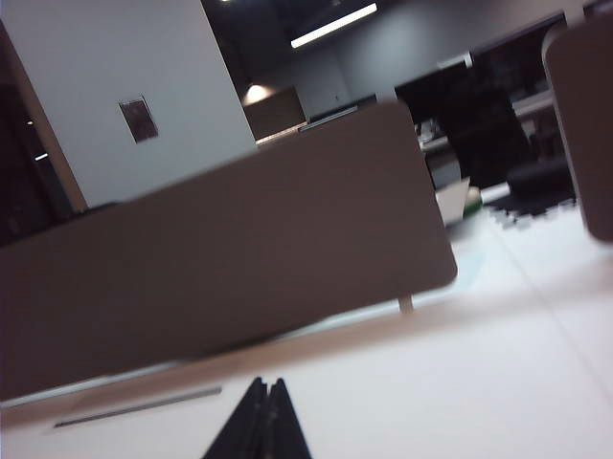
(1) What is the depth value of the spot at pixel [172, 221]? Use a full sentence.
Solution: From the lens, the spot at pixel [172, 221] is about 80.0 cm away.
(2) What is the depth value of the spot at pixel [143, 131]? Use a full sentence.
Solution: From the lens, the spot at pixel [143, 131] is about 239.8 cm away.
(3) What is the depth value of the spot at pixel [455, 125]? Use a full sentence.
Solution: From the lens, the spot at pixel [455, 125] is about 294.0 cm away.
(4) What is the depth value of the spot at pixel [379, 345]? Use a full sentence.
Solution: From the lens, the spot at pixel [379, 345] is about 68.0 cm away.
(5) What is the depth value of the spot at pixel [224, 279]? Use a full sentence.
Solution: From the lens, the spot at pixel [224, 279] is about 81.3 cm away.
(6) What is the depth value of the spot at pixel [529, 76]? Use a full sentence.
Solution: From the lens, the spot at pixel [529, 76] is about 375.8 cm away.
